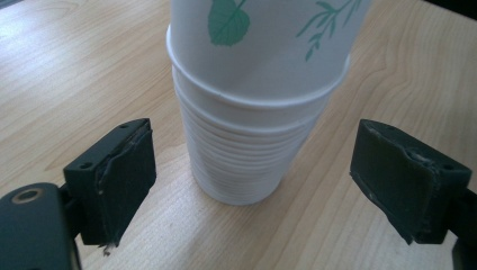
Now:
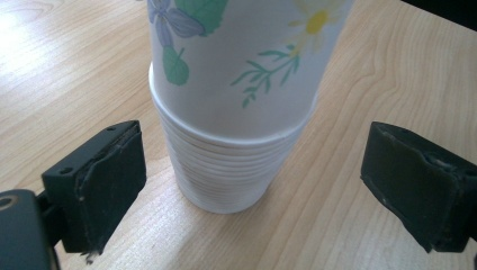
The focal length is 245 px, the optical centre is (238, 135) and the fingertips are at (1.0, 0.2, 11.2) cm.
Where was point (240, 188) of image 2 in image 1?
[255, 178]
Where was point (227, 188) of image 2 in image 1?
[243, 178]
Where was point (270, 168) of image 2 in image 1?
[286, 156]
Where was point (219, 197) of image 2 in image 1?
[234, 187]
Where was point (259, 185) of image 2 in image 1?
[274, 174]
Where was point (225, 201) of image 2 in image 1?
[239, 192]
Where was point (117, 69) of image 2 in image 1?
[137, 62]
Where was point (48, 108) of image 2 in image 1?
[74, 98]
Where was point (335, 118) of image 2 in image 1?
[345, 111]
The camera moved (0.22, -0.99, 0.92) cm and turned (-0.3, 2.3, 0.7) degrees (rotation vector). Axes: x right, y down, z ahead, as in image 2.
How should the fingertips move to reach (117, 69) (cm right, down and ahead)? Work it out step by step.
Same point in image 1: (137, 62)
Lens distortion: small
Corrected for the turn = (137, 62) rotated by (0.3, -2.3, -0.7) degrees = (124, 61)
Disparity in y = 61 - 69 = -8 px, too small to triangulate
Estimated depth ~ 22.9 cm
Right of the camera = (x - centre x) * depth / focal length = (117 - 238) * 22.9 / 245 = -11.3 cm
Down from the camera = (y - centre y) * depth / focal length = (69 - 135) * 22.9 / 245 = -6.2 cm
Offset = (right, down, depth) - fingertips = (-11.3, -6.2, 22.9) - (1.0, 0.2, 11.2) = (-12.3, -6.4, 11.7) cm
Between the fingers? no
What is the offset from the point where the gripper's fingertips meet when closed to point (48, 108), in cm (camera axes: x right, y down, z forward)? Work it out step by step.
Same point in image 1: (74, 98)
Lens distortion: small, but the parallax is too slight for a reliable depth
Estimated depth ~ 19.9 cm
Right of the camera ~ -15.6 cm
Down from the camera ~ -2.2 cm
Offset = (right, down, depth) - fingertips = (-15.6, -2.2, 19.9) - (1.0, 0.2, 11.2) = (-16.6, -2.4, 8.7) cm
Between the fingers? no
